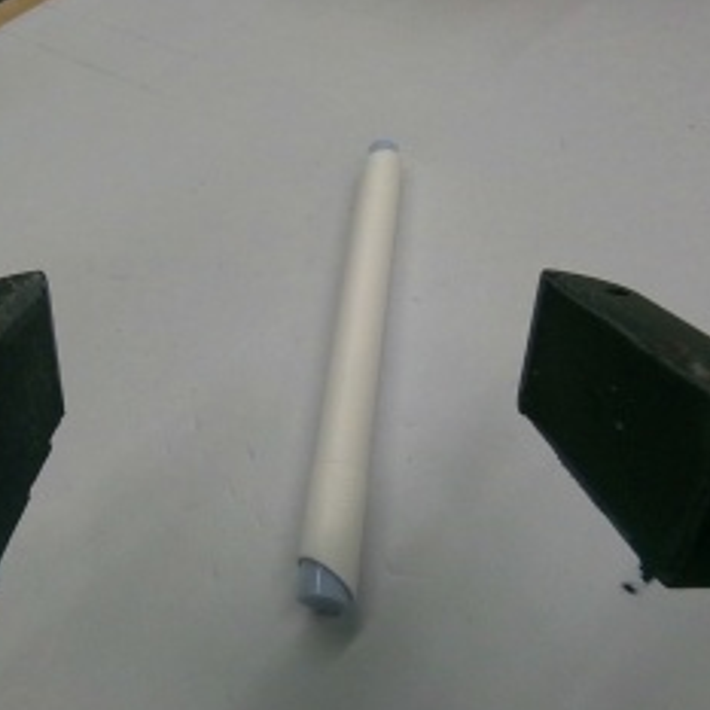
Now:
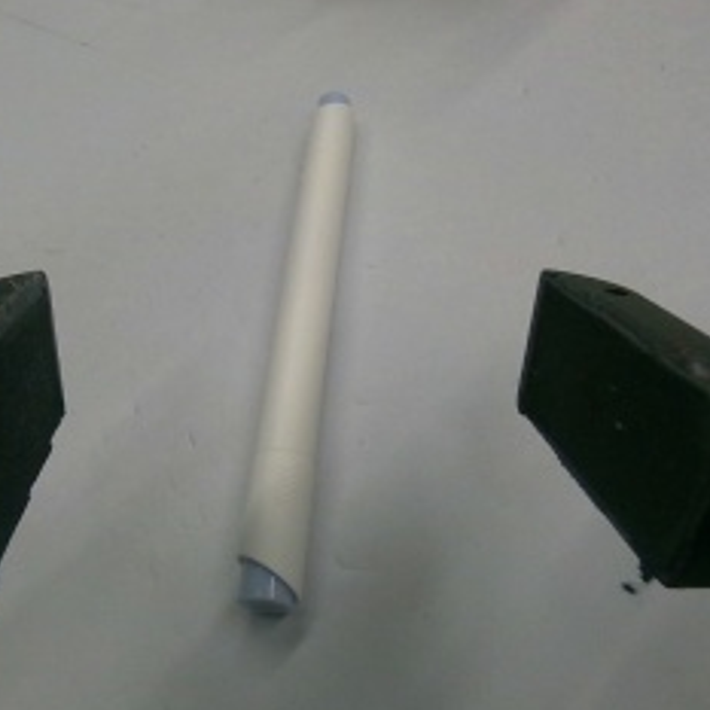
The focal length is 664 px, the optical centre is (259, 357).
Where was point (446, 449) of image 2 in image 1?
[489, 468]
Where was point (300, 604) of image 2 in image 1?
[354, 603]
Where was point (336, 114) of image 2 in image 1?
[385, 159]
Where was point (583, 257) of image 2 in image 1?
hidden
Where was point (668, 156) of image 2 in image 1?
[696, 206]
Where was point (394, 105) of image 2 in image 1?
[438, 152]
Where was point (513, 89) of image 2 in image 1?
[549, 141]
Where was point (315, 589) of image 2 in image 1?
[367, 590]
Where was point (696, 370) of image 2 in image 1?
on the gripper
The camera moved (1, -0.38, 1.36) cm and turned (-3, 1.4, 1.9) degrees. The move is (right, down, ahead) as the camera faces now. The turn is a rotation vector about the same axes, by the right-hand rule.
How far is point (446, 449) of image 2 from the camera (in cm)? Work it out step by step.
Same point in image 1: (489, 468)
Lens distortion: small
Without the rotation = (489, 468) rotated by (3, -1.4, -1.9) degrees = (472, 425)
Parallax in x = 472 - 446 = 26 px
Pixels from centre = 472 - 259 = 213 px
Depth = (focal length · move right - pixels from centre · move ahead) / parallax = (664 · 1 - 213 · 1.36) / 26 = (664 - 289.68) / 26 = 374.32 / 26 = 14.4 cm
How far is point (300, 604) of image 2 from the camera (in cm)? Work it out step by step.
Same point in image 1: (354, 603)
Lens distortion: small
Without the rotation = (354, 603) rotated by (3, -1.4, -1.9) degrees = (343, 561)
Parallax in x = 343 - 300 = 43 px
Pixels from centre = 343 - 259 = 84 px
Depth = (focal length · move right - pixels from centre · move ahead) / parallax = (664 · 1 - 84 · 1.36) / 43 = (664 - 114.24) / 43 = 549.76 / 43 = 12.8 cm
